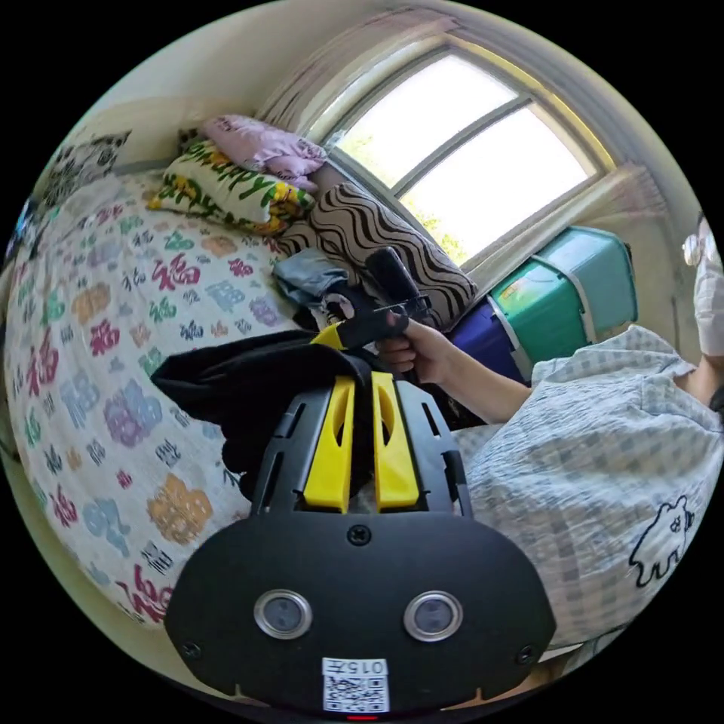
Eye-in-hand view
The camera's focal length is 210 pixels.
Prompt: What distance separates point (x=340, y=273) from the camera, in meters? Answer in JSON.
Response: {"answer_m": 0.809}

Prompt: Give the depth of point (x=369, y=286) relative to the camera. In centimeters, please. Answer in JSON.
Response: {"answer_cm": 92.5}

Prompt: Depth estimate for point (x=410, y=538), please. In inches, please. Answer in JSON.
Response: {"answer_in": 1.7}

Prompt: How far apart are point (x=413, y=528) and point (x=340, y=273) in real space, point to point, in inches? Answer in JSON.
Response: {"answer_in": 34.9}

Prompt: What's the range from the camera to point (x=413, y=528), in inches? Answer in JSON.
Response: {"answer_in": 1.8}

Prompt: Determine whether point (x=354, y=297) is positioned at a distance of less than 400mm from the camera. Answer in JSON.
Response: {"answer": false}

